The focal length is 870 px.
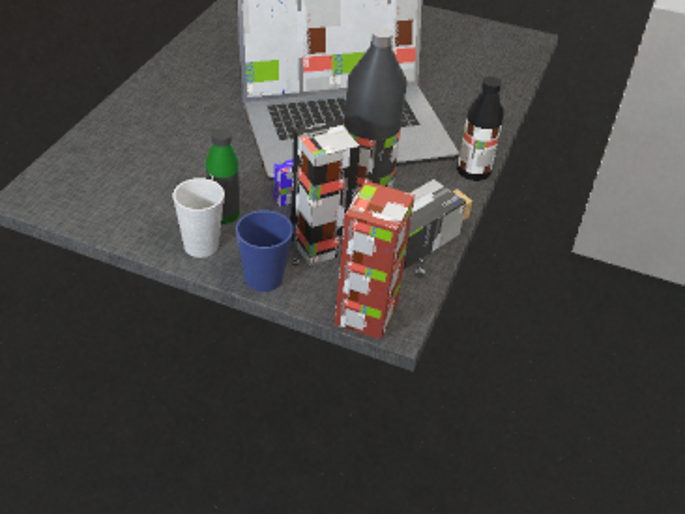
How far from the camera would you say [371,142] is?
1313 millimetres

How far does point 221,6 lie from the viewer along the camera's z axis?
191.0 centimetres

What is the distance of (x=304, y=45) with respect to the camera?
62.86 inches

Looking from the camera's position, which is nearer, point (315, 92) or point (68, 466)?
point (315, 92)

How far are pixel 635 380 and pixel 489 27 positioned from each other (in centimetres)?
109.7

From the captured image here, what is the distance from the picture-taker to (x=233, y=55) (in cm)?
176.0

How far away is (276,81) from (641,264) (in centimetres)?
156.3

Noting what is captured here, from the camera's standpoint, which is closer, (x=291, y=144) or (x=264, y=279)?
(x=264, y=279)

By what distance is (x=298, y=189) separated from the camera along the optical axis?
1.275 meters

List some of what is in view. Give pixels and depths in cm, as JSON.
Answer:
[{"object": "cup", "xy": [264, 260], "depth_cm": 122.1}, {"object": "bottle", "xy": [377, 109], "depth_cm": 127.2}, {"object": "box", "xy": [322, 187], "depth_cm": 122.8}]

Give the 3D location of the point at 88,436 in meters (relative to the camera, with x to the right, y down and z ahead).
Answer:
(-0.636, 0.450, 2.168)

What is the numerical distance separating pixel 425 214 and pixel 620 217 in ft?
4.935

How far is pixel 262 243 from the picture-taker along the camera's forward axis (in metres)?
1.291

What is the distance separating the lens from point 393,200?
1125 millimetres

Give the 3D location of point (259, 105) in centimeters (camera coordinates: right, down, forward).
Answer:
(-15.5, -28.4, 161.1)

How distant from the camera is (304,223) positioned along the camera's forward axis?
129.2cm

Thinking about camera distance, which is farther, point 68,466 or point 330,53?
point 68,466

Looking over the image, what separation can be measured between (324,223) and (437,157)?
0.341 metres
